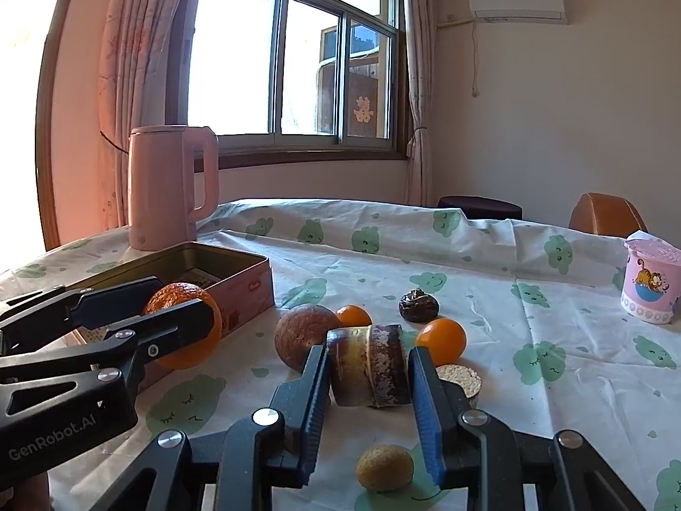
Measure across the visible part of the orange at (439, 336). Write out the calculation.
Real size ≈ 3.4 cm
Edge pixels: (427, 324), (458, 357)
Size in the image = √((458 - 427)² + (357 - 324)²) = 45 px
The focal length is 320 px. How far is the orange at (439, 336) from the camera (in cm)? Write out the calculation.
Depth = focal length × real size / size in the image = 320 × 3.4 / 45 = 24.2 cm
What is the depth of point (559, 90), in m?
1.822
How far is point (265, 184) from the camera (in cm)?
147.7
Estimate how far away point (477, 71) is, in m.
2.145
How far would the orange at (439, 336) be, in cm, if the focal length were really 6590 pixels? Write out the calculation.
Depth = focal length × real size / size in the image = 6590 × 3.4 / 45 = 497.9 cm
